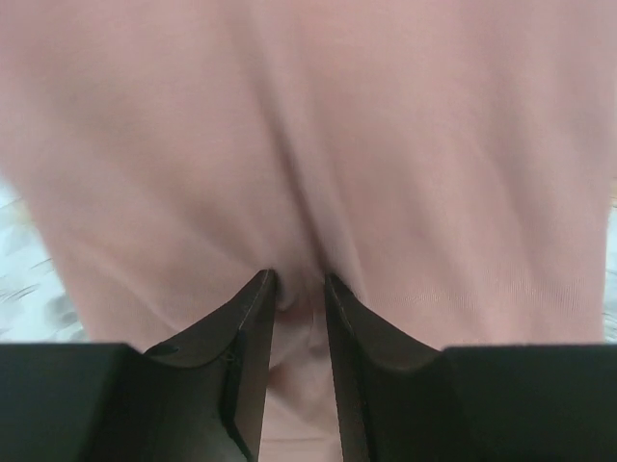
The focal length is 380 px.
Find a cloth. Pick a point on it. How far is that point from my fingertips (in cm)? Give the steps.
Where the fingertips would meet: pixel (297, 280), depth ≈ 14.9 cm
Cloth: pixel (415, 148), depth ≈ 13.2 cm
Forward = object depth - fingertip depth = 13.2 - 14.9 = -1.7 cm
Right of the fingertips ≈ 4.1 cm
Down from the fingertips ≈ -4.8 cm
Distance = √(forward² + right² + down²) = √((-1.7)² + 4.1² + (-4.8)²) = 6.5 cm
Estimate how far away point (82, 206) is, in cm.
13.0
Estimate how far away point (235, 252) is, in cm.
14.3
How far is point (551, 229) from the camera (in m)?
0.146
